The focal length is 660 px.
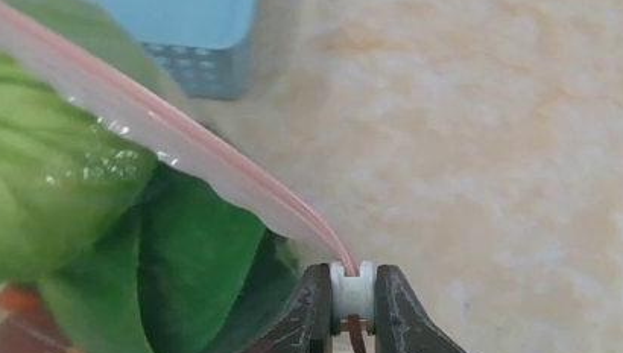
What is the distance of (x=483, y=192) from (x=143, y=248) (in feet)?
1.04

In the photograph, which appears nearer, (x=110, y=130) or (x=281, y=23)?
(x=110, y=130)

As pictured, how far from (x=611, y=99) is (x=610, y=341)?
19.0cm

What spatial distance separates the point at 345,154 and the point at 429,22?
0.14 metres

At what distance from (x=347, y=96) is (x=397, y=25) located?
0.255 feet

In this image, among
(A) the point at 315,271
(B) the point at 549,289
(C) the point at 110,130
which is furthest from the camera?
(B) the point at 549,289

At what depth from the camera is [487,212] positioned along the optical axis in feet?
1.52

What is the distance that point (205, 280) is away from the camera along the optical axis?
0.657ft

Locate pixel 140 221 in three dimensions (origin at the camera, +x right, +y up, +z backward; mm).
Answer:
(-50, -13, -202)

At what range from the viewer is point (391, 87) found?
50.3 centimetres

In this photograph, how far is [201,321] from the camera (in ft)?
0.66

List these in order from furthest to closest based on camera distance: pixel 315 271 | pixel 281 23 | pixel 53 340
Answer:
pixel 281 23 > pixel 53 340 > pixel 315 271

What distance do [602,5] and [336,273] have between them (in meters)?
0.49

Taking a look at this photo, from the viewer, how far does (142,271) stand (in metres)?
0.20

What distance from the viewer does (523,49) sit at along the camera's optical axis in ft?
1.69

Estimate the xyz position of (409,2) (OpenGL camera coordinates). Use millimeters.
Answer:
(81, 142, -533)

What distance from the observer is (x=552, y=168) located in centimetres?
47.5

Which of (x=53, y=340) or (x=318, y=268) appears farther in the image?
(x=53, y=340)

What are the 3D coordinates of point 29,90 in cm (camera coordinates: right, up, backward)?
(-7.7, 2.3, -18.8)

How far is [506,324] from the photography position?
43.2cm

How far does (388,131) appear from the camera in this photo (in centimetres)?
48.8

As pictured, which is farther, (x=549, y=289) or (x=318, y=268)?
(x=549, y=289)

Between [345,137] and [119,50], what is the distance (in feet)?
0.95
